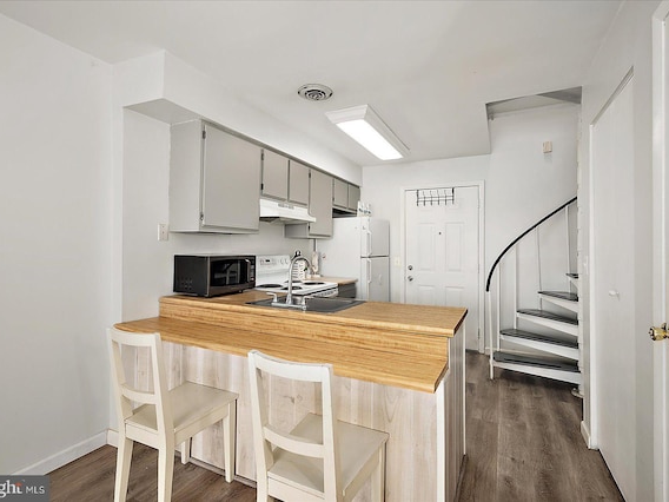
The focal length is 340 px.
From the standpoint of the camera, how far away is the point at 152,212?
8.07ft

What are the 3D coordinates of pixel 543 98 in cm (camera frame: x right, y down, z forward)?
(200, -146, 316)

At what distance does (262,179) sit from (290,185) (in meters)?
0.43

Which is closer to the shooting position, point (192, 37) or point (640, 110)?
point (640, 110)

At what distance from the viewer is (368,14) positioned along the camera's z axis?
1.70 meters

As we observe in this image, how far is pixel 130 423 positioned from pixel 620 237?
2573mm

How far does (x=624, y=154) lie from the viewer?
1598mm

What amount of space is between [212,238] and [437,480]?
246 cm

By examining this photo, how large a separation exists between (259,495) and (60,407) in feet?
5.22

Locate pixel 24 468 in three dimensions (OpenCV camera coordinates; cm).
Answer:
(-171, 120, 191)

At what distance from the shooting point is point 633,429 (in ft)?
5.00

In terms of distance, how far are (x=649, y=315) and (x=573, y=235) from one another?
2.74m

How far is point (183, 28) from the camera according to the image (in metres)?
1.88

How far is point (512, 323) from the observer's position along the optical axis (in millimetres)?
3948

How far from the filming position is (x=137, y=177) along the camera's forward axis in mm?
2360

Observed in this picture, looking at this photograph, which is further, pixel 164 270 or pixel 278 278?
pixel 278 278

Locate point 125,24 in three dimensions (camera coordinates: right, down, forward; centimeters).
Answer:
(-114, -124, 187)

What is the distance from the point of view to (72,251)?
6.99 ft

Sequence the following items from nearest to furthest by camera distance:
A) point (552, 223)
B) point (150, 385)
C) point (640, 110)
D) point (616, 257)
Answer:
point (640, 110)
point (616, 257)
point (150, 385)
point (552, 223)

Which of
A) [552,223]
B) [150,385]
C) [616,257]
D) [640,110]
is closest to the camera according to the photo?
[640,110]

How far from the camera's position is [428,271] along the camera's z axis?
4454 mm

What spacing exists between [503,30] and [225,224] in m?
2.19

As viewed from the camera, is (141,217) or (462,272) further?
(462,272)
